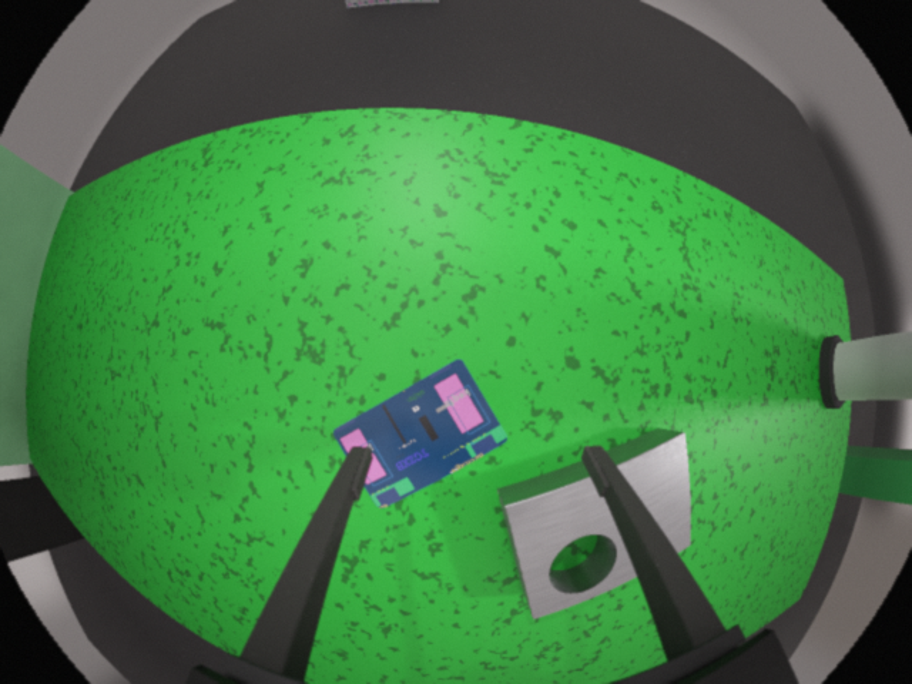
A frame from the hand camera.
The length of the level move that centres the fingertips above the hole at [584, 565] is 10 cm.
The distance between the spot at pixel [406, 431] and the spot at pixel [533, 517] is 8 cm.
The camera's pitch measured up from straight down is 8 deg.
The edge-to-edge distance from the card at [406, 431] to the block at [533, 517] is 2 cm.
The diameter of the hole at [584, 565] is 4 cm.
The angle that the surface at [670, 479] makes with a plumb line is 90 deg.
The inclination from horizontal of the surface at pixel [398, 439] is 0 deg.
